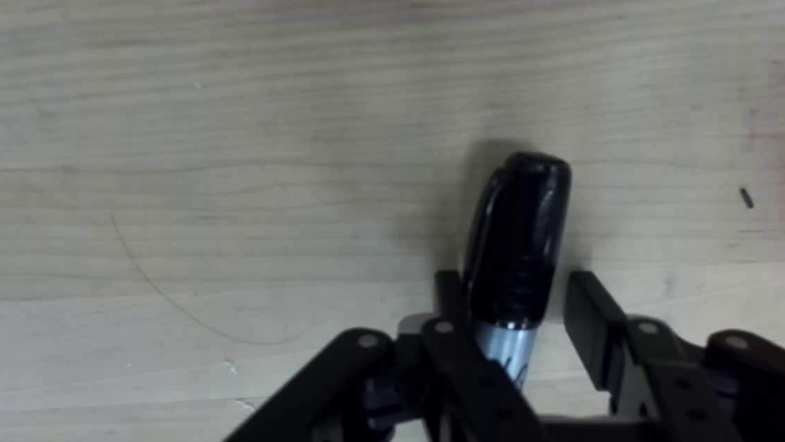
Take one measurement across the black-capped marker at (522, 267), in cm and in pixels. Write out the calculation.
Real span ≈ 2.6 cm
Endpoints: (466, 257), (554, 274)
Span in pixels = √((554 − 466)² + (274 − 257)²) = 90 px
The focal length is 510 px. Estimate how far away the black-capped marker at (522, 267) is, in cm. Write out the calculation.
Distance from the camera = focal length × real span ÷ span in pixels = 510 × 2.6 ÷ 90 = 14.7 cm
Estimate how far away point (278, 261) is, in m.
0.164
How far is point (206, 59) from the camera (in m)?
0.142
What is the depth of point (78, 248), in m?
0.159
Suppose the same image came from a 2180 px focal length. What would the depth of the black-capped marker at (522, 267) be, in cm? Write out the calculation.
Distance from the camera = focal length × real span ÷ span in pixels = 2180 × 2.6 ÷ 90 = 63.0 cm
